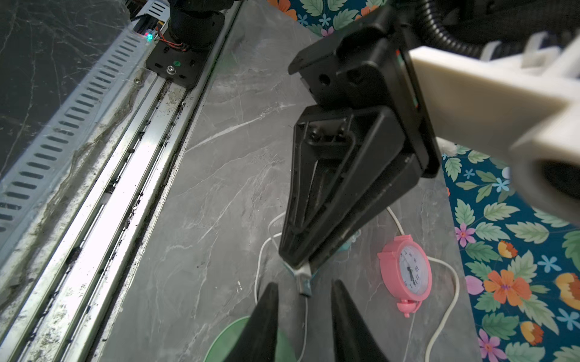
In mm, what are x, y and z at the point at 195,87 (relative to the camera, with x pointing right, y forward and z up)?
(-187, 364, 149)

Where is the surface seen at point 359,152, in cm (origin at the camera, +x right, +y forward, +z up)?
(2.8, 9.4, 1.0)

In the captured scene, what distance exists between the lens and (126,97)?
0.302m

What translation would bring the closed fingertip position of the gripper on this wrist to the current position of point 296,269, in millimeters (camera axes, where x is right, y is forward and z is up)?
(-2, 11, 5)

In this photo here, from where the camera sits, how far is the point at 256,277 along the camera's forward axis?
30.3 centimetres

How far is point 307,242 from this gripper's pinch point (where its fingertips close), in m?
0.021

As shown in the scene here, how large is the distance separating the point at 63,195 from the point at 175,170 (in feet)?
0.379

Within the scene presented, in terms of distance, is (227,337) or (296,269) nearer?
(296,269)

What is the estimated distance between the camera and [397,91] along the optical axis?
0.289 feet

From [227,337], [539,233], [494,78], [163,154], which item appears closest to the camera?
[494,78]

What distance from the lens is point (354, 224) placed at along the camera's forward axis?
0.108 m

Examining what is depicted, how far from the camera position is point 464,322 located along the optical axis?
18.75 inches

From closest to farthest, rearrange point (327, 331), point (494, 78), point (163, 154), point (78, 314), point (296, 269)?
point (494, 78)
point (296, 269)
point (78, 314)
point (163, 154)
point (327, 331)

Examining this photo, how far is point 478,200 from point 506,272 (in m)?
0.176

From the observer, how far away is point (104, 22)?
32.3 cm

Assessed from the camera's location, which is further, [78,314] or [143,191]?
[143,191]

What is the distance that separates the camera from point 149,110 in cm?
31.3

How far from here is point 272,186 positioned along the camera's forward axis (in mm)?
369

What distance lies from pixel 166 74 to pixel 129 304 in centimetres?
31.4

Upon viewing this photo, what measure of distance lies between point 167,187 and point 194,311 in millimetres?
159

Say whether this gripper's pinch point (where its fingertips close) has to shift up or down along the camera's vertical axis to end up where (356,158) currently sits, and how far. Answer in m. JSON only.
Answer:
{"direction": "up", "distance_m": 0.058}

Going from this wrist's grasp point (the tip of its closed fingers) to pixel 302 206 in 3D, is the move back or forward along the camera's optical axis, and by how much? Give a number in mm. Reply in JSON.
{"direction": "forward", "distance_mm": 26}

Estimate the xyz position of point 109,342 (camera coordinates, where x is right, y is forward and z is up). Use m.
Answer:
(-0.201, 0.215, -0.164)

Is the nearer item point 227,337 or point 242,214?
point 227,337

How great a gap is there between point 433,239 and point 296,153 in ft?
1.820

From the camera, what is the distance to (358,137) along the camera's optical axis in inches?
3.87

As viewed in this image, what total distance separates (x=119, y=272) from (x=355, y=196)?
11.40 inches
